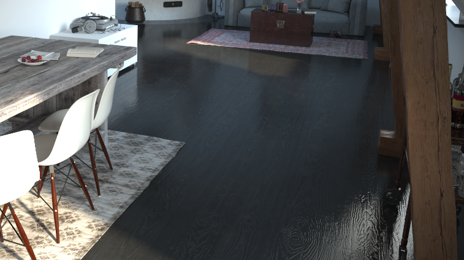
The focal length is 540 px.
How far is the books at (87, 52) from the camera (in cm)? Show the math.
Endpoints: (67, 52), (101, 52)
Physical size ≈ 24.5 cm
Apparent size = 101 − 67 = 34 px
Distance = focal length × physical size ÷ apparent size = 540 × 24.5 ÷ 34 = 389.1 cm
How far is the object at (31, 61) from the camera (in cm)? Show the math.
Endpoints: (17, 59), (46, 62)
Physical size ≈ 18.9 cm
Apparent size = √((46 − 17)² + (62 − 59)²) = 29 px
Distance = focal length × physical size ÷ apparent size = 540 × 18.9 ÷ 29 = 351.9 cm
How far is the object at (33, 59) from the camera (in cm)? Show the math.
Endpoints: (21, 58), (41, 58)
Physical size ≈ 13.5 cm
Apparent size = 41 − 21 = 20 px
Distance = focal length × physical size ÷ apparent size = 540 × 13.5 ÷ 20 = 364.5 cm
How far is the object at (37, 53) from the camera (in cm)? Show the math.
Endpoints: (21, 55), (54, 53)
Physical size ≈ 23.3 cm
Apparent size = √((54 − 21)² + (55 − 53)²) = 33 px
Distance = focal length × physical size ÷ apparent size = 540 × 23.3 ÷ 33 = 381.3 cm
